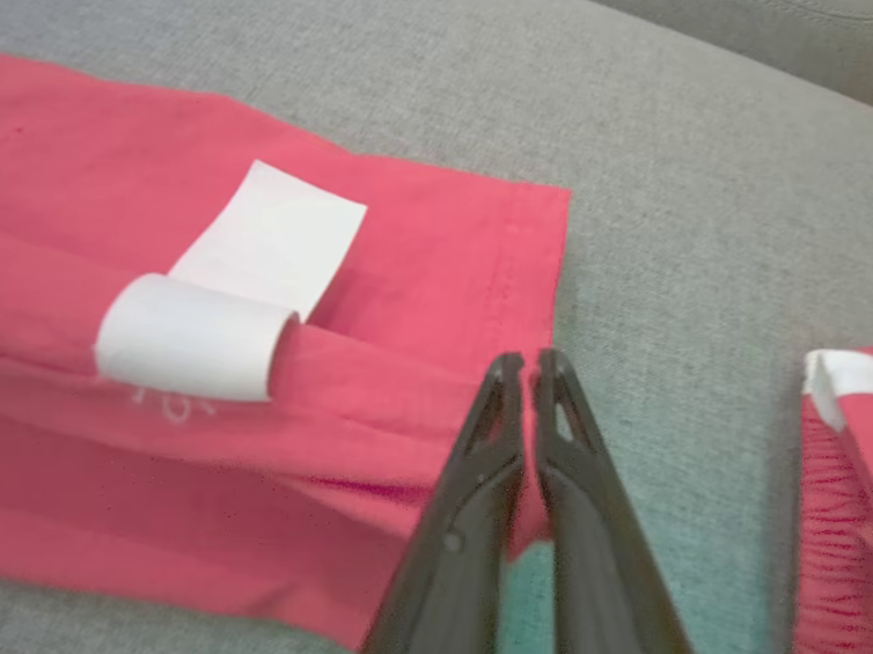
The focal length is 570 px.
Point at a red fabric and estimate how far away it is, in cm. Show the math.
Location: (4, 182)
Edge pixels: (58, 585), (182, 93)
Span in pixels = √((182 - 58)² + (585 - 93)²) = 507 px
Physical span ≈ 11.8 cm
Depth = focal length × physical span / span in pixels = 570 × 11.8 / 507 = 13.3 cm
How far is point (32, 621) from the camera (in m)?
0.107
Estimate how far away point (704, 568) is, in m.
0.138
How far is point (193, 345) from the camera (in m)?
0.087
